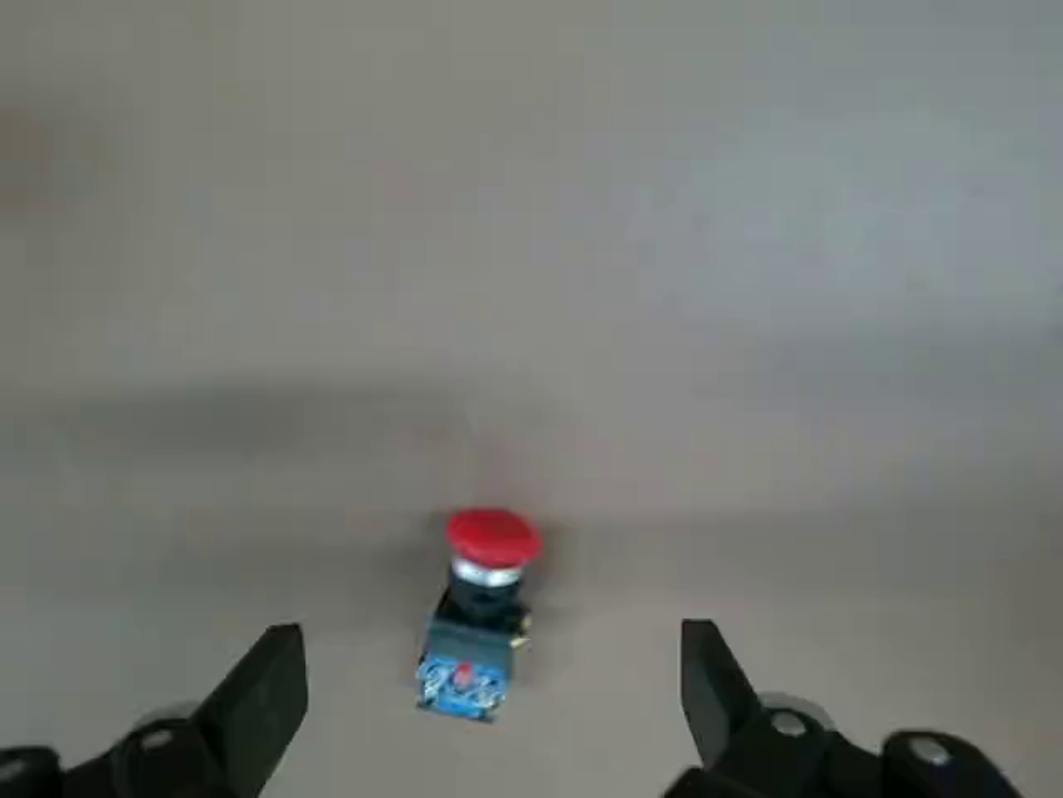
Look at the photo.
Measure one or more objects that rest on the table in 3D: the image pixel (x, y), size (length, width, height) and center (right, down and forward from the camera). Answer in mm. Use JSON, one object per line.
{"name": "red emergency stop button", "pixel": [484, 537], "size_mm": [35, 17, 28], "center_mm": [-14, 54, 258]}

